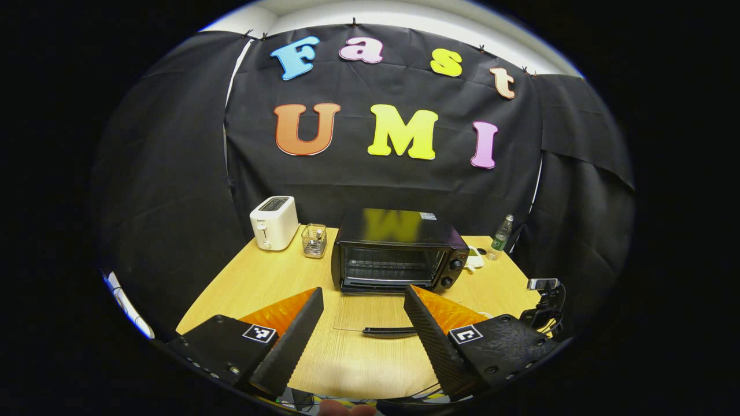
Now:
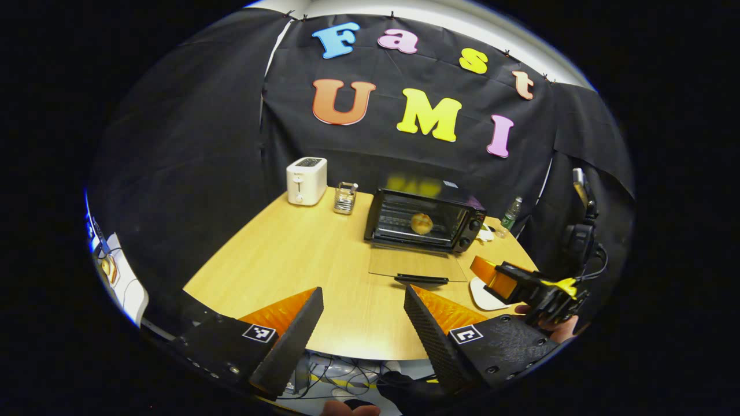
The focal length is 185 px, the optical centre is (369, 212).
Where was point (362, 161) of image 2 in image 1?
[335, 192]
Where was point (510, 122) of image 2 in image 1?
[493, 128]
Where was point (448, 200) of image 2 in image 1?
[421, 244]
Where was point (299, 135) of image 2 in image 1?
[265, 171]
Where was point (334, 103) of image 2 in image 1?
[297, 131]
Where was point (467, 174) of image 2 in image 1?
[452, 193]
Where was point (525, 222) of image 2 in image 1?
[520, 231]
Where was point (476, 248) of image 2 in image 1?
[463, 280]
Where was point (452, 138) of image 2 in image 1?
[431, 156]
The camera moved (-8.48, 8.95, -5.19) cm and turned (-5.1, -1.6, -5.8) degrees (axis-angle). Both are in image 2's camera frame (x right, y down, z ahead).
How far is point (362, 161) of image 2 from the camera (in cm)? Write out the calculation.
Same point in image 1: (335, 192)
Lens distortion: too large to triangulate
Estimated depth ≈ 85.8 cm
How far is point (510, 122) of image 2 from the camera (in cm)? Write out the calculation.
Same point in image 1: (493, 128)
Lens distortion: too large to triangulate
Estimated depth ≈ 66.9 cm
